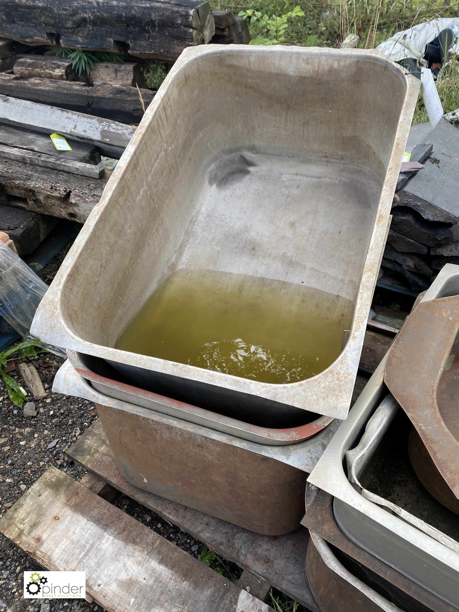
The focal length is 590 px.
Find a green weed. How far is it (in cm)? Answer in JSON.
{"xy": [87, 58], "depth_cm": 200.8}
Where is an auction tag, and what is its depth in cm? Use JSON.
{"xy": [431, 97], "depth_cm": 135.2}
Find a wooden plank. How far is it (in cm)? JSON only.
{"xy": [44, 67], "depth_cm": 203.6}
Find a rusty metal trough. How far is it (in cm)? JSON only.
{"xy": [204, 461], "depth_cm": 111.9}
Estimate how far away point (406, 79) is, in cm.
129.9
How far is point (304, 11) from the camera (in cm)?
265.8
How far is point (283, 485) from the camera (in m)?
1.088
